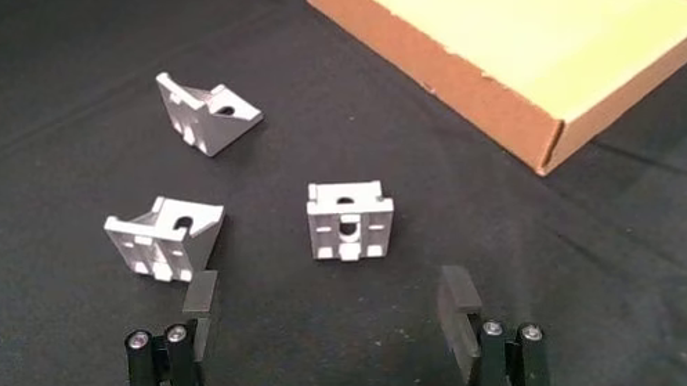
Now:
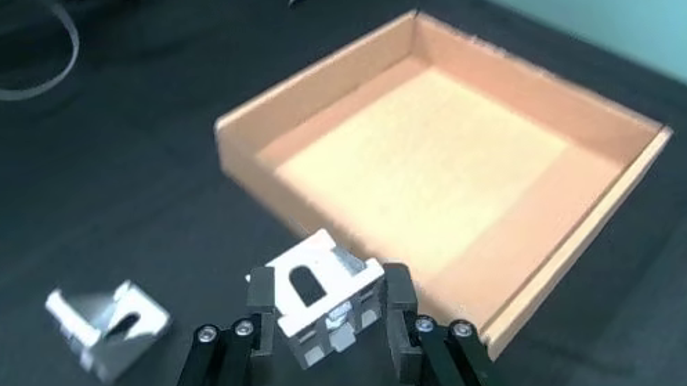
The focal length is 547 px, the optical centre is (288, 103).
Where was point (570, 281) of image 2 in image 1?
[649, 102]
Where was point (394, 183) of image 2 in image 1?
[475, 17]
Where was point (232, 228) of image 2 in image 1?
[317, 49]
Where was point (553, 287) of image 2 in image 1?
[632, 103]
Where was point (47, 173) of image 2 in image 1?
[146, 3]
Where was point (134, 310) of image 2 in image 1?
[229, 103]
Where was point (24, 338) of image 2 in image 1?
[133, 122]
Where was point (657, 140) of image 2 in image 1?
out of view
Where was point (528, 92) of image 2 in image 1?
out of view
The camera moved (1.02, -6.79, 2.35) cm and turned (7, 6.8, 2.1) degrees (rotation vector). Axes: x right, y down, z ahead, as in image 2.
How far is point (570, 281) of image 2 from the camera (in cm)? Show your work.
In image 1: (649, 102)
Lens distortion: small
With the camera's turn undone = (649, 102) rotated by (-7, -6.8, -2.1) degrees = (565, 156)
Parallax in y = 156 - 281 = -125 px
Pixels from centre = 156 - 103 = 53 px
Depth = (focal length * move down - pixels from centre * move ahead) / parallax = (547 * (-6.79) - 53 * 2.35) / (-125) = (-3714.13 - 124.55) / (-125) = -3838.68 / (-125) = 30.7 cm
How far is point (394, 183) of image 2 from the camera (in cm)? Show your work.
In image 1: (475, 17)
Lens distortion: small
With the camera's turn undone = (475, 17) rotated by (-7, -6.8, -2.1) degrees = (401, 81)
Parallax in y = 81 - 183 = -102 px
Pixels from centre = 81 - 103 = -22 px
Depth = (focal length * move down - pixels from centre * move ahead) / parallax = (547 * (-6.79) - (-22) * 2.35) / (-102) = (-3714.13 - (-51.7)) / (-102) = -3662.43 / (-102) = 35.9 cm
